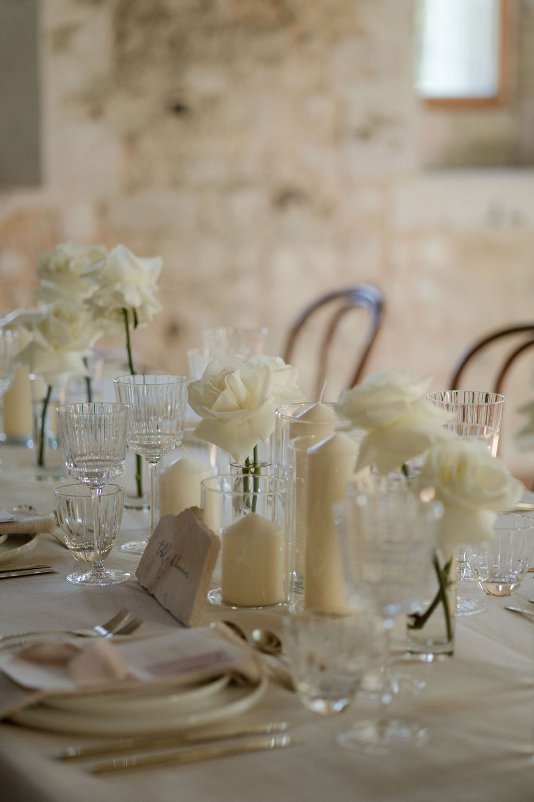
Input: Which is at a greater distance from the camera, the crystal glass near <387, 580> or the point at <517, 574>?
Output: point at <517, 574>
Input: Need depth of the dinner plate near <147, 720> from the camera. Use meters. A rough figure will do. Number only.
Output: 1.14
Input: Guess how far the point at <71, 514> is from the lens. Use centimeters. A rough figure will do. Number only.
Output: 153
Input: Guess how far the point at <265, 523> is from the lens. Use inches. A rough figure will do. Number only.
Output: 56
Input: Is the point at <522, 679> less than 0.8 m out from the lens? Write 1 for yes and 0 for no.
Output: 0
